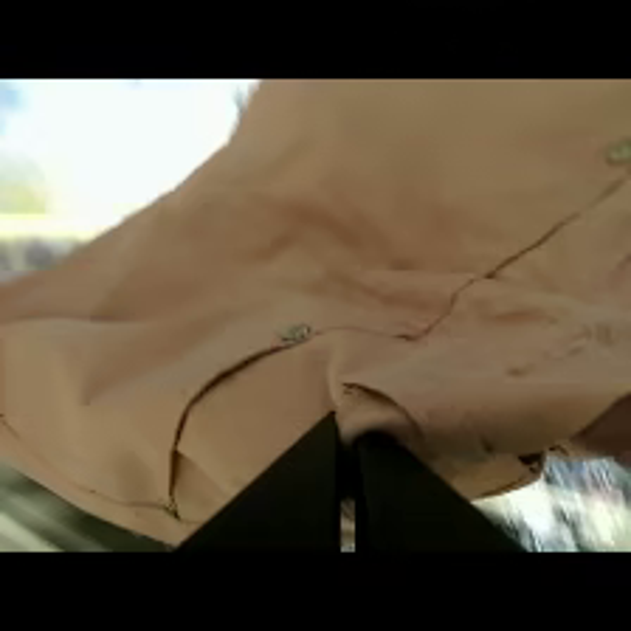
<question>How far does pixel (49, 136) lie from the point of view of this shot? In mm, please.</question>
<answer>659 millimeters</answer>
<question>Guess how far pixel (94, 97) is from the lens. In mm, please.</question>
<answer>616 millimeters</answer>
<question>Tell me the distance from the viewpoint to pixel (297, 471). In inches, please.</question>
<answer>5.0 inches</answer>
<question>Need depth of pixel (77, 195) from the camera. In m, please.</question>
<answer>0.634 meters</answer>
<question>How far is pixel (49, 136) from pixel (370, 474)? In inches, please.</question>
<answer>25.0 inches</answer>
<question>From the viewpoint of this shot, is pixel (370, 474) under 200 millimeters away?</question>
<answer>yes</answer>
